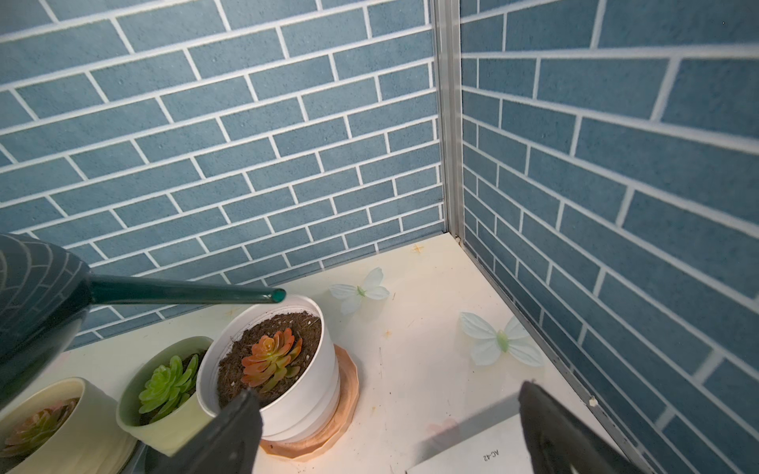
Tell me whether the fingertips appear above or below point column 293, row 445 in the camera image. The fingertips appear above point column 293, row 445 in the camera image.
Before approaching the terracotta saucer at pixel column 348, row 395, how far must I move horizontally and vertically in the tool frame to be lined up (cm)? The gripper should go 4.5 centimeters to the left and 21.8 centimeters down.
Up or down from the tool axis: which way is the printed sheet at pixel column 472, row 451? To aim directly at the printed sheet at pixel column 472, row 451, the end effector must shift, in its own frame, down.
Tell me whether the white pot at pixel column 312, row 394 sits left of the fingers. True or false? True.
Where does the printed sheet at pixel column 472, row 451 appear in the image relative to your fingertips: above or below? The printed sheet at pixel column 472, row 451 appears below the fingertips in the image.
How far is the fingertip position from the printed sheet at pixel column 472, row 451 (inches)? Approximately 8.1 inches.
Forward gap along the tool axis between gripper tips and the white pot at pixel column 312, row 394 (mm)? Approx. 108 millimeters.
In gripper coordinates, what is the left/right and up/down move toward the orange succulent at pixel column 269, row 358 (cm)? The in-plane displacement from the gripper axis to the orange succulent at pixel column 269, row 358 amounts to 12.0 centimeters to the left and 13.4 centimeters down.
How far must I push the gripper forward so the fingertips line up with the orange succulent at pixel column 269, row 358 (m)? 0.136 meters ahead.
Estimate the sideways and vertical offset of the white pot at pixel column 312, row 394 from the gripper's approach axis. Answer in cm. To line the gripper up with the white pot at pixel column 312, row 394 in its own frame, it should move 7.0 centimeters to the left and 14.7 centimeters down.
